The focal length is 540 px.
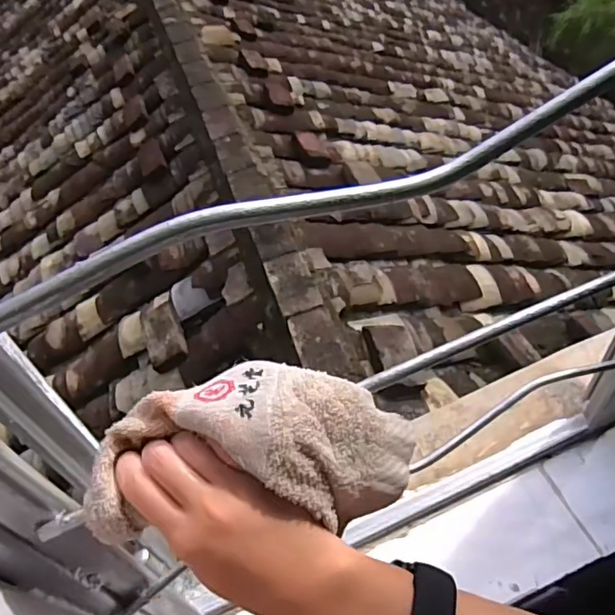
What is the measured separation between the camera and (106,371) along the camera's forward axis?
2.179 metres

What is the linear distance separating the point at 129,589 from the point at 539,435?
0.448 m

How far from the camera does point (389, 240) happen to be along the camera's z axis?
2180 millimetres

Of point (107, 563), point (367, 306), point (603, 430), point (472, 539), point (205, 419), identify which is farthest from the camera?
point (367, 306)

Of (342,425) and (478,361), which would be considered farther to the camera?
(478,361)

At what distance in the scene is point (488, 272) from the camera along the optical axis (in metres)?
2.164

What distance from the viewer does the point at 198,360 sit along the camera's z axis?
1.862 meters

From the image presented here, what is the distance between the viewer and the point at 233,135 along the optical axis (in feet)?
7.565

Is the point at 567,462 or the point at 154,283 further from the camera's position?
the point at 154,283

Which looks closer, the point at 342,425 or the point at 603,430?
the point at 342,425

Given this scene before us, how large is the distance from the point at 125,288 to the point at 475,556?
201.4 centimetres

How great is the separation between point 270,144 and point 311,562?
8.190ft

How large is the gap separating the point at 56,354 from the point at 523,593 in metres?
2.343

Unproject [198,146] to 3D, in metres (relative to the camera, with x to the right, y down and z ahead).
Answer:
(-0.497, -0.738, 2.481)

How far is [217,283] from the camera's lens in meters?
1.998

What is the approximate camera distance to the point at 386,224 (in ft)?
7.864

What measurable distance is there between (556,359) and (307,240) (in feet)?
4.915

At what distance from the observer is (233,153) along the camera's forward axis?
2206mm

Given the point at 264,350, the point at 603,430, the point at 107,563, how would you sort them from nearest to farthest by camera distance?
the point at 107,563, the point at 603,430, the point at 264,350

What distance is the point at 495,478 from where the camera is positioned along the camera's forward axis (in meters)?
0.576

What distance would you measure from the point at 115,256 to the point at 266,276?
1.555 metres

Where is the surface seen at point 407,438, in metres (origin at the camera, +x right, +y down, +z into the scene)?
(0.060, 0.078, 0.323)

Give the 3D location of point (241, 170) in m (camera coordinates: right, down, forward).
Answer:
(-0.252, -0.523, 2.078)
